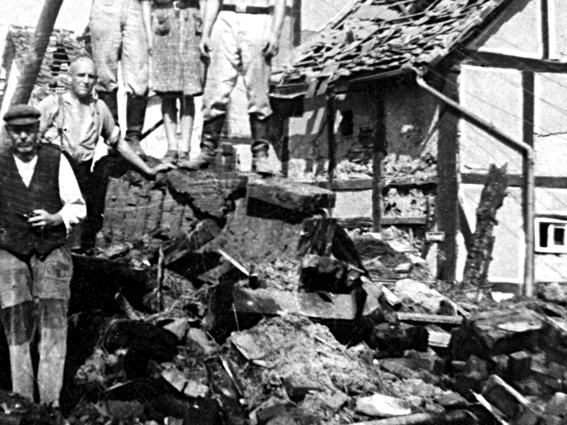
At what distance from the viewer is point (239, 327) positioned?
6.82 m

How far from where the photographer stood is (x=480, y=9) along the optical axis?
38.0ft

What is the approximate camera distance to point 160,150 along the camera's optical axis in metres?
8.63

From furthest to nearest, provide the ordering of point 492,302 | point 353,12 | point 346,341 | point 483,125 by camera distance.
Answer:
point 353,12, point 483,125, point 492,302, point 346,341

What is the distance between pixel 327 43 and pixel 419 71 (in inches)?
90.6

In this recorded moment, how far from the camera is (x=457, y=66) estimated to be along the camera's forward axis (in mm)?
11595

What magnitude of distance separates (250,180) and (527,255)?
14.9 feet

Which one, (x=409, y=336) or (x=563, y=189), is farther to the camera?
(x=563, y=189)

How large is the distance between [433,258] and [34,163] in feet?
22.8

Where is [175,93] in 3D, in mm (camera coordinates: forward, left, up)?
(8108, 855, 939)

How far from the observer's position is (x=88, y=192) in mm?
7863

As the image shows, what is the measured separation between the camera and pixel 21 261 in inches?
215

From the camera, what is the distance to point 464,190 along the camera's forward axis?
465 inches

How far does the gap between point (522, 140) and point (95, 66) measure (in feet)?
18.2

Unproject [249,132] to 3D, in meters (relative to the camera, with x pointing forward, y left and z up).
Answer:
(11.33, 0.37, 0.87)

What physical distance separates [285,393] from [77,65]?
2820 mm

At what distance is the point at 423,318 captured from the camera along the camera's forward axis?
7.68 meters

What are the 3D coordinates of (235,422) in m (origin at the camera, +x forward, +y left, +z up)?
(5.97, 0.28, -1.19)

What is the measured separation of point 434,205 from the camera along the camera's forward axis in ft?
39.3

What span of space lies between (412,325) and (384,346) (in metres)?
0.41

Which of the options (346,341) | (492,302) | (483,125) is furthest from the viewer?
(483,125)

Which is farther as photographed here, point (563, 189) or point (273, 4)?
point (563, 189)

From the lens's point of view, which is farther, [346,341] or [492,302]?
[492,302]
